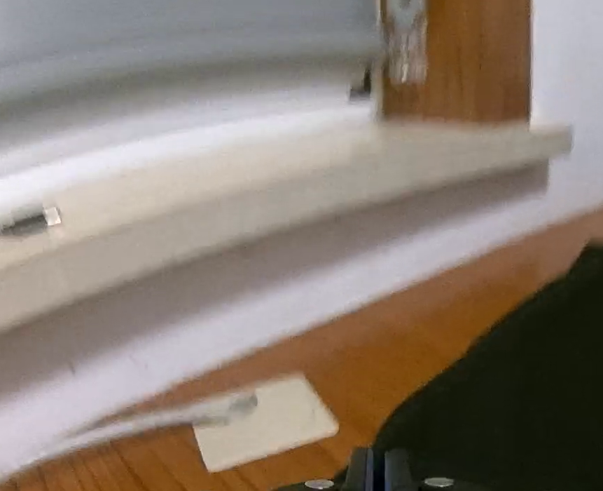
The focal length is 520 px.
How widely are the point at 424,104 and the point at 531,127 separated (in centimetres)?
9.4

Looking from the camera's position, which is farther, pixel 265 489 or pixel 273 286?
pixel 273 286

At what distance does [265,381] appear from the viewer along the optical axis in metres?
0.29

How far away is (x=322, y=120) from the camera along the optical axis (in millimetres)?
435

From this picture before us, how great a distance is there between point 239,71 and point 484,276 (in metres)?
0.25

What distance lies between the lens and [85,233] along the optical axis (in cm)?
21.3

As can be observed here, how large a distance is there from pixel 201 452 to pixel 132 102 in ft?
0.76

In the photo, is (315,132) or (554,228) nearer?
(315,132)

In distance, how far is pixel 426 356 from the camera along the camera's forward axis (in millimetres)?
306

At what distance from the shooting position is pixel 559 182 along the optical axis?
51.5cm

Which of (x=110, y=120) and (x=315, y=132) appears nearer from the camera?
(x=110, y=120)

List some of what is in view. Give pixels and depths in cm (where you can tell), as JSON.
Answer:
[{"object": "beige card", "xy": [267, 422], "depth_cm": 25.6}, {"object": "window sill", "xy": [228, 219]}, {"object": "wooden table", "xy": [123, 485], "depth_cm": 22.0}]

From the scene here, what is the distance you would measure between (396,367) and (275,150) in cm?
16.1

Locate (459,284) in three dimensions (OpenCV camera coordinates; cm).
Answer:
(12.2, 2.9, 39.4)

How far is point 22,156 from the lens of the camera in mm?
301

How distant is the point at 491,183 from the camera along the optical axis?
1.453 ft

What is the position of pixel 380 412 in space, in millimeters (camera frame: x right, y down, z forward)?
(40, 86, 259)

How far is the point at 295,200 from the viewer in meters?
0.28
